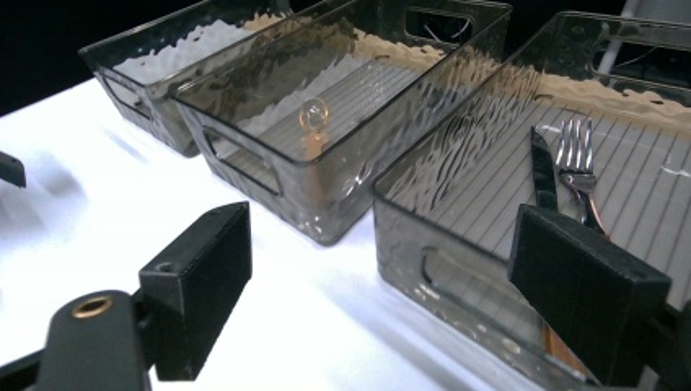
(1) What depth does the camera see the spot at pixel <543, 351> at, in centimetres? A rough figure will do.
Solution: approx. 15 cm
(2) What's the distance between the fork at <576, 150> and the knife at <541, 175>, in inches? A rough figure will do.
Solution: approx. 2 in
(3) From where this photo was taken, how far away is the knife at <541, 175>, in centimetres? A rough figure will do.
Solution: approx. 26 cm
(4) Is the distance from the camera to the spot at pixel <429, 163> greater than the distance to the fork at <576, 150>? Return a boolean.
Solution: false
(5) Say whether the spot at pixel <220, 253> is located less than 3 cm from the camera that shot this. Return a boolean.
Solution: false
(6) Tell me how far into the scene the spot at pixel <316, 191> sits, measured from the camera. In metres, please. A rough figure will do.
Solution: approx. 0.21 m
